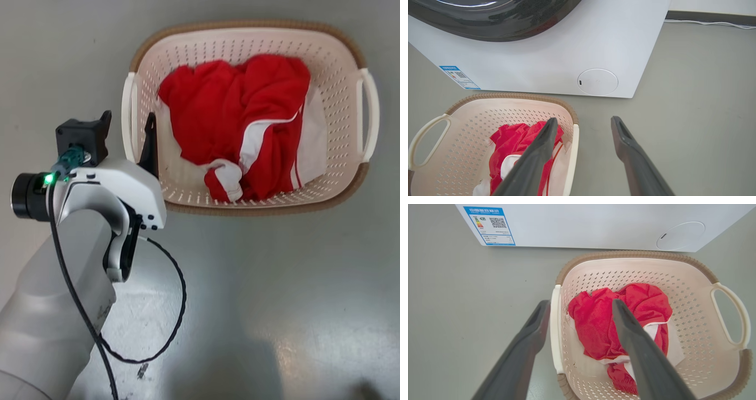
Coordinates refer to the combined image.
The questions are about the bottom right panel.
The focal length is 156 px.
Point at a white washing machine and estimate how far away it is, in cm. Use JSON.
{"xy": [585, 212], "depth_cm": 29.7}
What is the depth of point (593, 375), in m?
0.307
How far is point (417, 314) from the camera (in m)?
0.320
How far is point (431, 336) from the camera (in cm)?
30.7
